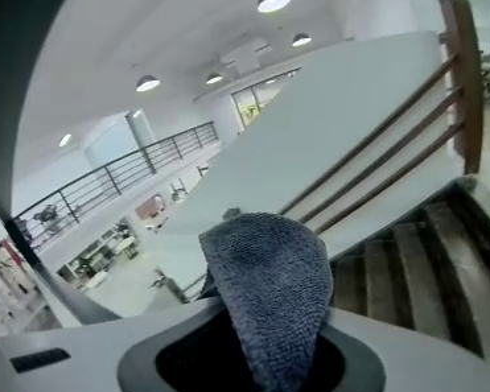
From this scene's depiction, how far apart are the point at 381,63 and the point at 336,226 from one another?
3.936 ft

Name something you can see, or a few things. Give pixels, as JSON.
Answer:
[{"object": "grey-blue cloth", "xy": [264, 283]}, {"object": "handrail", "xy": [115, 177]}]

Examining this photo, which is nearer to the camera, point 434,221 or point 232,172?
point 434,221

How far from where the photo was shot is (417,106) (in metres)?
0.926

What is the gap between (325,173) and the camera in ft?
4.467

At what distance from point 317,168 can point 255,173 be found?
1.649 feet

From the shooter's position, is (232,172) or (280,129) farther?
(232,172)

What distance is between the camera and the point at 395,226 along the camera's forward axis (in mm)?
1233

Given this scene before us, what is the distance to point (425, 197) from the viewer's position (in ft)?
3.543

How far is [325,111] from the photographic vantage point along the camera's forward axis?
3.959 feet

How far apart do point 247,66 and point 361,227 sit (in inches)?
209.30

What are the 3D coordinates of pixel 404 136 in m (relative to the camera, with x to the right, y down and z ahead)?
(1.012, -0.394, 1.029)

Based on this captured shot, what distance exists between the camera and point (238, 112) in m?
6.911

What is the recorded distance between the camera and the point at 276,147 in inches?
57.34

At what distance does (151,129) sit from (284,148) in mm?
5285

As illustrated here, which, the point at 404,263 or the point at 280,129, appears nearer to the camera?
the point at 404,263

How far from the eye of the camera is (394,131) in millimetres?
1050

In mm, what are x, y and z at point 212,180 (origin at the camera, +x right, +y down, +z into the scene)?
(-307, -148, 1841)
